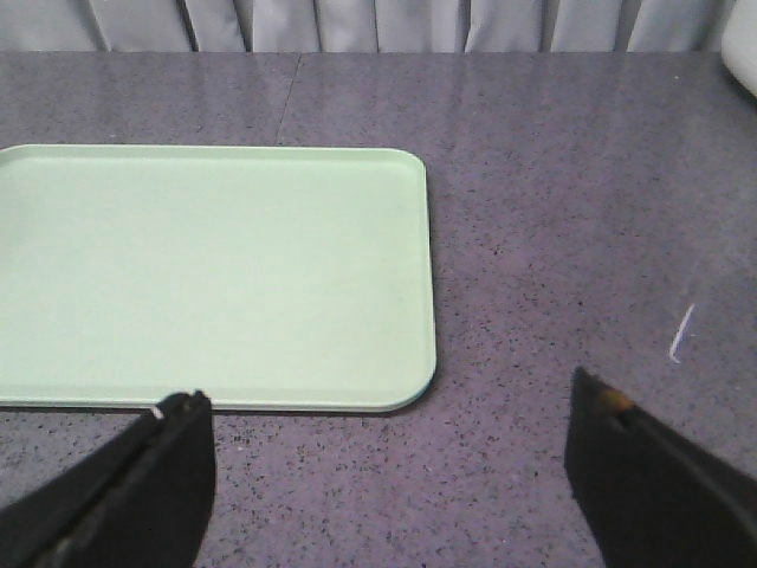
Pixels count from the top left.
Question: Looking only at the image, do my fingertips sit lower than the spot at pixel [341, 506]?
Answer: no

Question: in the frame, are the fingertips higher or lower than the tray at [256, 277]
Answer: lower

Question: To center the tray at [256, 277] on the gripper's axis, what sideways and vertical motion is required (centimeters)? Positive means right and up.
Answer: (-8.7, -7.5)

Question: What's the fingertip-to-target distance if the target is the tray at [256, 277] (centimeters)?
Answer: 30.0

